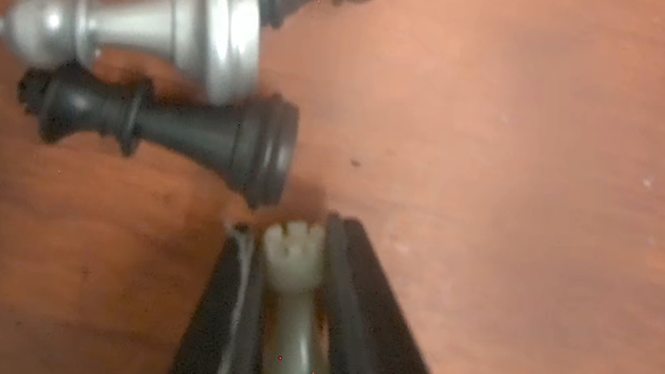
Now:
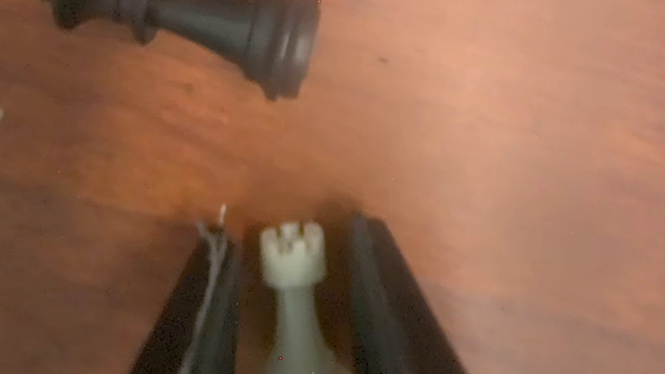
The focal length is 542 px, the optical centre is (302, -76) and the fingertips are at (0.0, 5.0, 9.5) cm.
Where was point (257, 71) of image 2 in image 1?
[240, 181]
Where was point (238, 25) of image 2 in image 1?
[222, 137]
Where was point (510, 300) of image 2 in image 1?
out of view
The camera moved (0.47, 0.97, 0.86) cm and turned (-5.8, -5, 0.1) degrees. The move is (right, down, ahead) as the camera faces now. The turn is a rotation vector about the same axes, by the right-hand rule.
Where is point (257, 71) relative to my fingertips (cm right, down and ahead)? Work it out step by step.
In image 1: (240, 181)
Lens distortion: small, but non-square pixels can throw off triangulation
Depth ≈ 8.8 cm
Right of the camera ≈ -0.7 cm
Down from the camera ≈ 2.2 cm
Offset = (right, down, depth) − fingertips = (-0.7, 2.2, 8.8) − (0.0, 5.0, 9.5) = (-0.7, -2.8, -0.7) cm
Between the fingers? no
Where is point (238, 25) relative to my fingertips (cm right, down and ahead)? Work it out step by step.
In image 1: (222, 137)
Lens distortion: small, but non-square pixels can throw off triangulation
Depth ≈ 8.8 cm
Right of the camera = (x − centre x) × depth / focal length = (238 − 302) × 8.8 / 542 = -1.0 cm
Down from the camera = (y − centre y) × depth / focal length = (25 − (-76)) × 8.8 / 542 = 1.6 cm
Offset = (right, down, depth) − fingertips = (-1.0, 1.6, 8.8) − (0.0, 5.0, 9.5) = (-1.0, -3.4, -0.7) cm
Between the fingers? no
